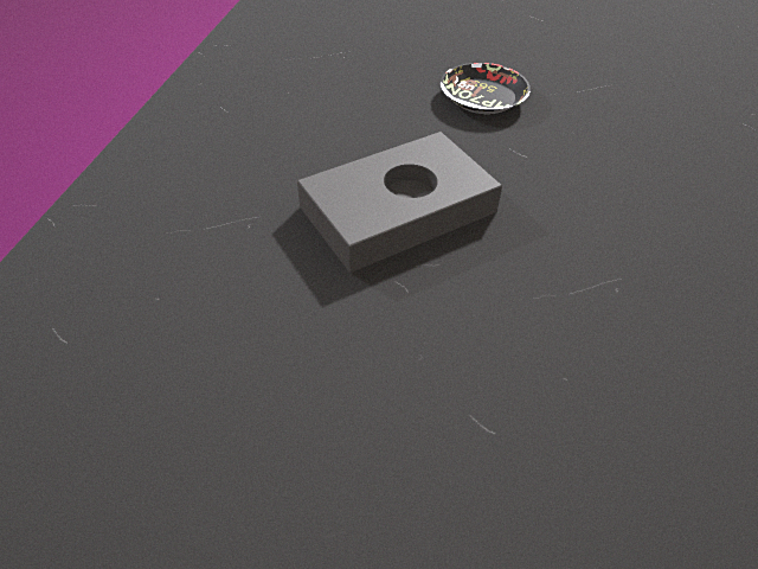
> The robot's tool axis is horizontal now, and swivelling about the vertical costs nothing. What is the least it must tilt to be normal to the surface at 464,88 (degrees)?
89
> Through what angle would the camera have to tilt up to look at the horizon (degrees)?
48
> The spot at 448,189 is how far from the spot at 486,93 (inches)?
5
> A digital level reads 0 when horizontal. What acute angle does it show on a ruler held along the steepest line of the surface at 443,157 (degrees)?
0
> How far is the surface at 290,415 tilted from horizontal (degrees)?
0
